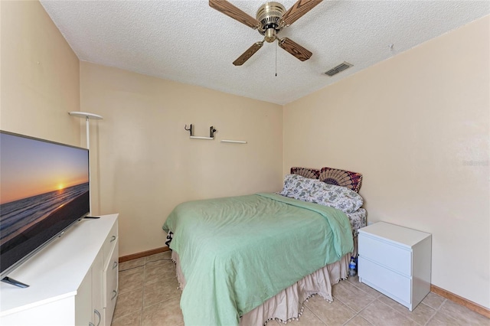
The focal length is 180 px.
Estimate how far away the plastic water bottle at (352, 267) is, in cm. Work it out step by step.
Endpoints: (352, 256), (352, 276)
True size ≈ 22.8 cm
Size in the image = 276 - 256 = 20 px
Depth = focal length · true size / size in the image = 180 · 22.8 / 20 = 205.2 cm
